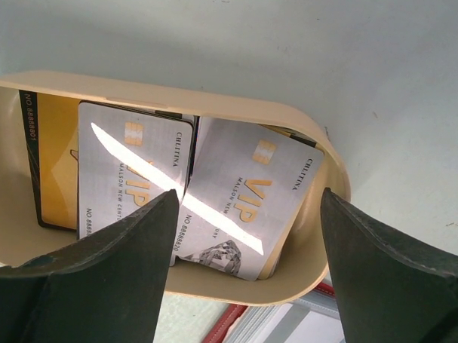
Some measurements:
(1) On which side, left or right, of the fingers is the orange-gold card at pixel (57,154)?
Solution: left
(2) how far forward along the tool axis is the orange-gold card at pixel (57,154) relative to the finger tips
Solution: 0.030 metres
